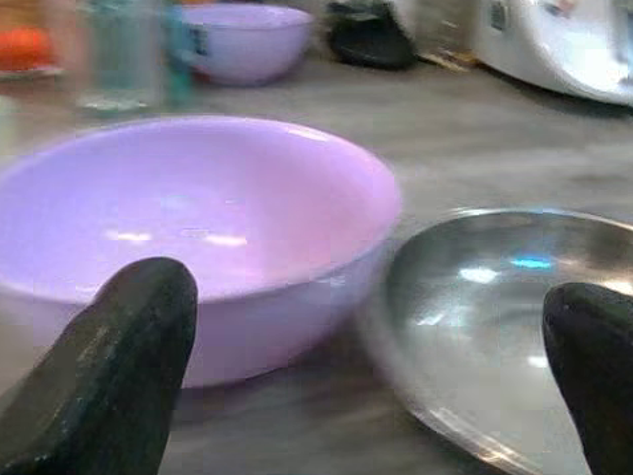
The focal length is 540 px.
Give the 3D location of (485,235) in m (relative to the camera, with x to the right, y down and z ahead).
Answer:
(0.067, -0.001, 0.214)

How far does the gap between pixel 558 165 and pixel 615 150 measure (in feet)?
0.21

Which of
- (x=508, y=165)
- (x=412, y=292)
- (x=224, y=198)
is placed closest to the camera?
(x=412, y=292)

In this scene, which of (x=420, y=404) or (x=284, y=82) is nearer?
(x=420, y=404)

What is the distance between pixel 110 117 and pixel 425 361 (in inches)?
10.70

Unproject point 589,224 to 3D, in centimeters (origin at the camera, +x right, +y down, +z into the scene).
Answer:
(11.0, -0.5, 21.4)

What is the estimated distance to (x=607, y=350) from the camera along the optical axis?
78 mm

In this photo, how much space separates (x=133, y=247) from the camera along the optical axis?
21.1 centimetres

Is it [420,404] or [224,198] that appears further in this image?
[224,198]

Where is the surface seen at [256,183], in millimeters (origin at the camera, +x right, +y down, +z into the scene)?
(-24, -22, 226)

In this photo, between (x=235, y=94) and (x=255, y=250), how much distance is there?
29.3 cm

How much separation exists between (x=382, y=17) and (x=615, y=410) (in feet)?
1.90

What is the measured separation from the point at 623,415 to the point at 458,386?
10.5 cm

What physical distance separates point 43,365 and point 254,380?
0.393 feet

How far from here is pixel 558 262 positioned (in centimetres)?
21.7

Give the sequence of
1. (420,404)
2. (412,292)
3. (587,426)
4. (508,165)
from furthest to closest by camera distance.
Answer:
1. (508,165)
2. (412,292)
3. (420,404)
4. (587,426)

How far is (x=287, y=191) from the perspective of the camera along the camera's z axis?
0.22 metres

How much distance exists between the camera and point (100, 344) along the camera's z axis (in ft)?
0.23

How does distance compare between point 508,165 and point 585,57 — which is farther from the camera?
point 585,57

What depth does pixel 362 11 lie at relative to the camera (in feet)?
1.94

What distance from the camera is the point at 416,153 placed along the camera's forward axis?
1.255ft

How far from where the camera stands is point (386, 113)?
46.6 cm

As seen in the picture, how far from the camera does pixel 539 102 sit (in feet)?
1.66
